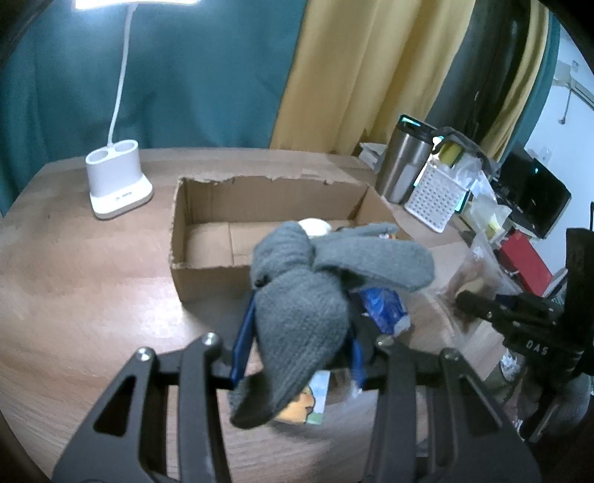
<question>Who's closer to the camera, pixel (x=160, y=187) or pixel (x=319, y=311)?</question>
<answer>Pixel (x=319, y=311).</answer>
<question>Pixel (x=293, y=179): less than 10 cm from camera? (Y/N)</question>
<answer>N.</answer>
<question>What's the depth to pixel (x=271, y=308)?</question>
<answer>Roughly 9.6 cm.</answer>
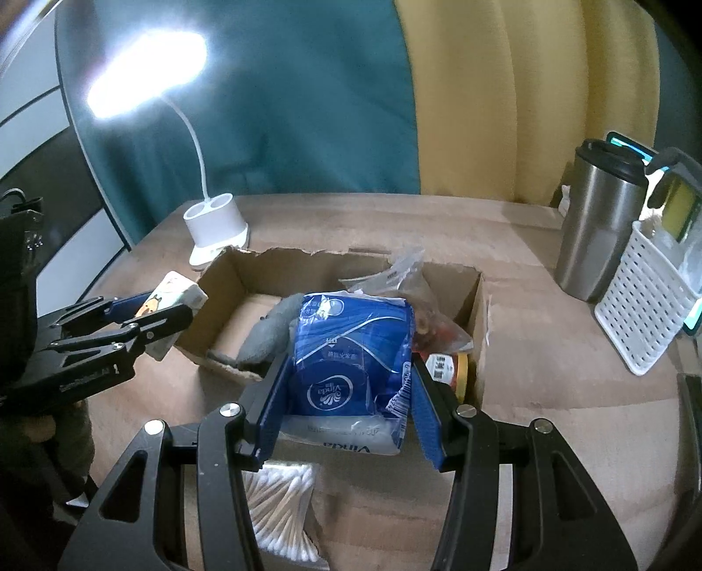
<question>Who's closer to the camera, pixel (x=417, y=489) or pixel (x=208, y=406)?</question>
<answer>Pixel (x=417, y=489).</answer>
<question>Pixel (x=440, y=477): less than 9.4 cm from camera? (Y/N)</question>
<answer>N.</answer>
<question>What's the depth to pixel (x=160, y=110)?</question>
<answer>Roughly 39.4 cm.</answer>
